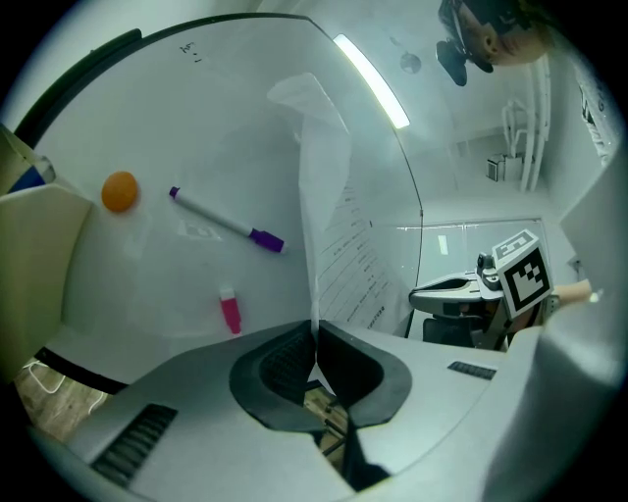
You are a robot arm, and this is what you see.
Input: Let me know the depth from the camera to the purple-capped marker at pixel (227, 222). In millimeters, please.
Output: 116 mm
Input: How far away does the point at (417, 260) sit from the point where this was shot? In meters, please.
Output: 0.807 m
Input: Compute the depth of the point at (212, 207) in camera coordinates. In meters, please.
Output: 0.108 m
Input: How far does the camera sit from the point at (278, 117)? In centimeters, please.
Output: 14.6 cm
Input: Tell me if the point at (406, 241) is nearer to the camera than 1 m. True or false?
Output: true
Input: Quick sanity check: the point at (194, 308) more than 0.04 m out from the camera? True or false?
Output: true
